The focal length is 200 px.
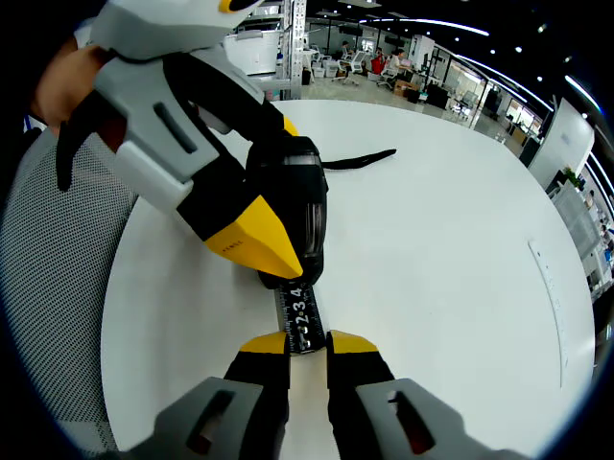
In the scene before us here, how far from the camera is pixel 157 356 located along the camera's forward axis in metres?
0.102

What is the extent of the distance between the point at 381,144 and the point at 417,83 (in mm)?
4774

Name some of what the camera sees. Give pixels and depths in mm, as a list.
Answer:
- case (299, 205): 103 mm

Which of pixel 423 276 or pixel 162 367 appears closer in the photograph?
pixel 162 367

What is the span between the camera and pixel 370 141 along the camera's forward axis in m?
0.285

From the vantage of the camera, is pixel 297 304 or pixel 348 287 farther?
pixel 348 287

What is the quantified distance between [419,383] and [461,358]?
48 mm

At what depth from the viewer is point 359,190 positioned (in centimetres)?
21.3

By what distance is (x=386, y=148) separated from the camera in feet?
0.911

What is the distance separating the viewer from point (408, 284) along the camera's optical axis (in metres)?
0.152

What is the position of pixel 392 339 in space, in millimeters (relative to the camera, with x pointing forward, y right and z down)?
(126, 60, 75)

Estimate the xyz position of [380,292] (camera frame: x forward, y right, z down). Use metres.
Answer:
(0.147, 0.054, 0.043)

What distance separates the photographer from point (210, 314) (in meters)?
0.129

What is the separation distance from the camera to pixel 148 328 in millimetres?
113

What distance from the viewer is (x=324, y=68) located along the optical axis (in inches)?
127.28

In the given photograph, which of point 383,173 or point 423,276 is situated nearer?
point 423,276

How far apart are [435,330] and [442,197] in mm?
172

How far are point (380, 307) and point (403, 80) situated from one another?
5.039 m
